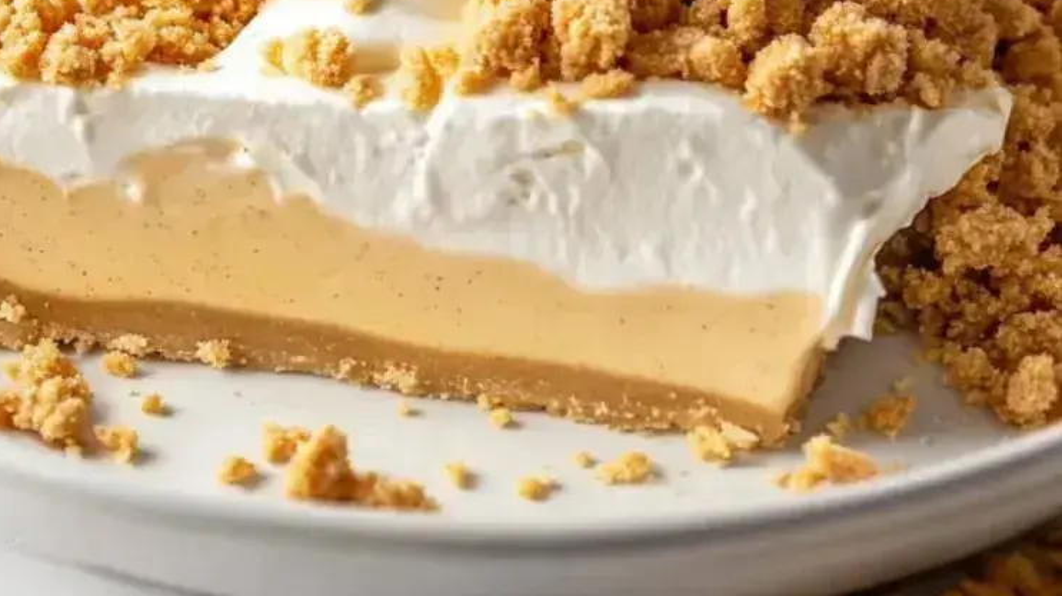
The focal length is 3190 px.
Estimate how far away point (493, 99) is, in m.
0.329
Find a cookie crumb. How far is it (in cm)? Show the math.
Location: (343, 480)
Endpoints: (290, 460), (436, 508)
Size in the image = sqrt((436 - 290)^2 + (508 - 460)^2) = 154 px
Physical size ≈ 1.5 cm
Depth = focal length * physical size / size in the image = 3190 * 1.5 / 154 = 31.1 cm
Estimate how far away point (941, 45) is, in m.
0.331
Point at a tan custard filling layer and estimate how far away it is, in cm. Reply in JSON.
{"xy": [336, 279], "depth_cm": 34.5}
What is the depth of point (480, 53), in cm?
32.9
